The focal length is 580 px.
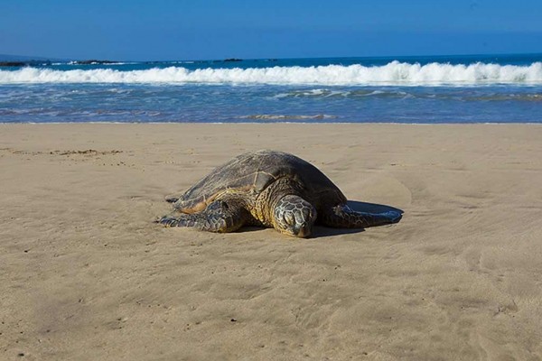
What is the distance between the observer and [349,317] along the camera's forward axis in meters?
3.38

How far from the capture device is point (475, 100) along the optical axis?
20016mm

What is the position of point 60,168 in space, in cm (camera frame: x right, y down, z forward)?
(-304, -18, 838)

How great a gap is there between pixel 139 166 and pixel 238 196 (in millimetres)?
3377

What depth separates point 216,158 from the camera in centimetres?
908

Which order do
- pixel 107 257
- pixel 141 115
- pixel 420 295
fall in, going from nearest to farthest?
pixel 420 295 < pixel 107 257 < pixel 141 115

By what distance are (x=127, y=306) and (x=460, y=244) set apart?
8.93 feet

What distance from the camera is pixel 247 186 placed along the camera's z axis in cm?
561

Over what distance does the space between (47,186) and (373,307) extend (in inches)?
198

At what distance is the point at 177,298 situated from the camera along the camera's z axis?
12.2 ft

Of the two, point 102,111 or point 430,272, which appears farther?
point 102,111

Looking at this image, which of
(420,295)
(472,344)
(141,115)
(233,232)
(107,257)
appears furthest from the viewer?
(141,115)

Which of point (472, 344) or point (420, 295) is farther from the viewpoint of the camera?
point (420, 295)

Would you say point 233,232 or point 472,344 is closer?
point 472,344

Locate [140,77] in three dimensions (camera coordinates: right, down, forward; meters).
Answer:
(-9.52, -7.54, 42.16)

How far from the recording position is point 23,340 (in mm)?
3131

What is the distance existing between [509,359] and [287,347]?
1.12 meters

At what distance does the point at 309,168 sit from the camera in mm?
5848

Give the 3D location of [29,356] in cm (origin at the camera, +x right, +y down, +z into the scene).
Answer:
(-124, 90, 296)

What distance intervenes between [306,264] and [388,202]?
92.4 inches

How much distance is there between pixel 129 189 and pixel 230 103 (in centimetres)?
1380

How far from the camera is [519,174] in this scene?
24.5ft

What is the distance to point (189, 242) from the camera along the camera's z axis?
499 centimetres
